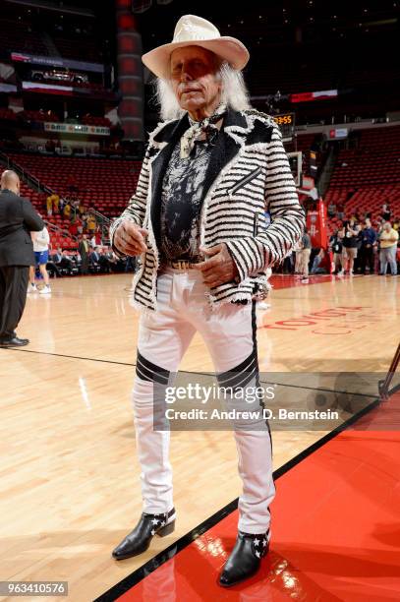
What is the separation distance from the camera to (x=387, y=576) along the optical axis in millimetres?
1412

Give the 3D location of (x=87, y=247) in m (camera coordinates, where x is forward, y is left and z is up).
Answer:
(14.67, 3.18, 1.52)

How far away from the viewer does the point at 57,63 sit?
88.0 feet

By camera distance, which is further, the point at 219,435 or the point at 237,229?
the point at 219,435

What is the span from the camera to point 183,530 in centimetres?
164

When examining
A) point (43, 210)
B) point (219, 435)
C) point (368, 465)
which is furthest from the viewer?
point (43, 210)

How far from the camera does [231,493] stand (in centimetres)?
189

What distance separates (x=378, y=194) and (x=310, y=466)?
19421 millimetres

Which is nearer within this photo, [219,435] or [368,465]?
[368,465]

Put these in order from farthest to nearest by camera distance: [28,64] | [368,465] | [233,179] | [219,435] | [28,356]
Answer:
[28,64], [28,356], [219,435], [368,465], [233,179]

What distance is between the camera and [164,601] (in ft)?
4.26

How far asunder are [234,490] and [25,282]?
3257 millimetres

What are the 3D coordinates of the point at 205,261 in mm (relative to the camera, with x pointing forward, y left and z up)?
(1282, -15, 99)

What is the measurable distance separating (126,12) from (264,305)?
22.4m

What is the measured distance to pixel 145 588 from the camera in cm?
135

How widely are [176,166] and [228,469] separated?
1258 millimetres

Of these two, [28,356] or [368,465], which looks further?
[28,356]

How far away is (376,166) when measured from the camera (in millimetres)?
22188

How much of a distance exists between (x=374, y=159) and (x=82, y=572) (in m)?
23.9

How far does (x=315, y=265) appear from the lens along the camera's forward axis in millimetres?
13672

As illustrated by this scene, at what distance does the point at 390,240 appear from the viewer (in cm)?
1132

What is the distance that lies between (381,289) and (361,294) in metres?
0.97

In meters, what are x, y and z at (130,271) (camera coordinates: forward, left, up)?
(15.81, 2.14, 0.89)
